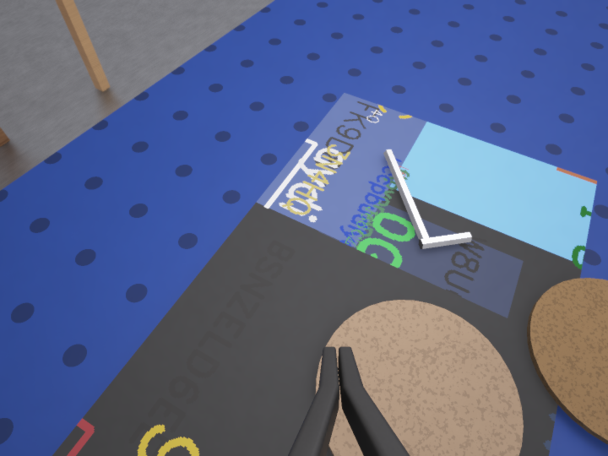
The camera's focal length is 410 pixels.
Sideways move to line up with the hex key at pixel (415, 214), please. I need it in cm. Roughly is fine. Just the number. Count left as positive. -6
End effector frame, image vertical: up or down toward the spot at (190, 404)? down
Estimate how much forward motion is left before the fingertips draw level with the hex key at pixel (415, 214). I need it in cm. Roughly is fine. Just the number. 15
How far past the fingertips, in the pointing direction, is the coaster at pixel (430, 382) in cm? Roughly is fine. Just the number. 5
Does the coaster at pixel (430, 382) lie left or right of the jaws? right
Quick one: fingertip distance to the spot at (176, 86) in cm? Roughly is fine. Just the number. 31
